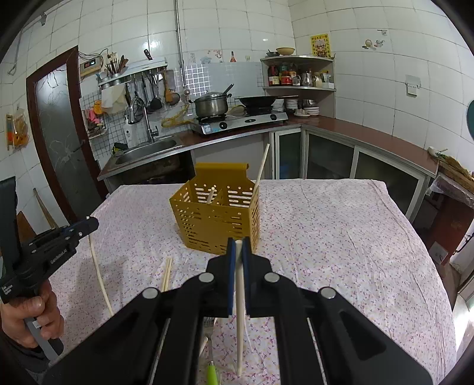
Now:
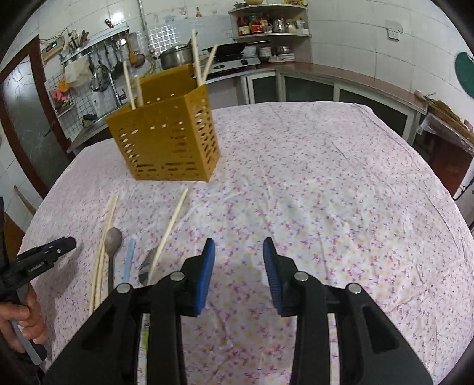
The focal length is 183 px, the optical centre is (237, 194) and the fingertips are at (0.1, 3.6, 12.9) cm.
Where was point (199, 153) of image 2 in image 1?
[250, 245]
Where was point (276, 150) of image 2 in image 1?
[304, 239]
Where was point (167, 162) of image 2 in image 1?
[221, 244]
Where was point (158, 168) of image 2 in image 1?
[211, 245]
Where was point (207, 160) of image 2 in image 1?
[253, 247]
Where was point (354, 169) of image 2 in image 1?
[359, 258]
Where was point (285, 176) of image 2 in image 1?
[309, 264]
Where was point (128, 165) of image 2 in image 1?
[181, 234]
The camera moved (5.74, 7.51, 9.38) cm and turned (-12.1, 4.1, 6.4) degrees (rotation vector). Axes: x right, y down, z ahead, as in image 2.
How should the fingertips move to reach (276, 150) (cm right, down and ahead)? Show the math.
In image 1: (304, 239)
Lens distortion: too large to triangulate
Estimated depth ≈ 29.8 cm
Right of the camera ≈ 6.6 cm
Down from the camera ≈ -7.4 cm
Offset = (right, down, depth) − fingertips = (6.6, -7.4, 29.8) − (0.1, 3.6, 12.9) = (6.5, -11.0, 16.9) cm
Is that point where the fingertips would close? no
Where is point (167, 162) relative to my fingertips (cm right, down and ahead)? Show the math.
In image 1: (221, 244)
Lens distortion: too large to triangulate
Estimated depth ≈ 25.6 cm
Right of the camera ≈ -10.4 cm
Down from the camera ≈ -4.8 cm
Offset = (right, down, depth) − fingertips = (-10.4, -4.8, 25.6) − (0.1, 3.6, 12.9) = (-10.5, -8.4, 12.7) cm
Is that point where the fingertips would close? no
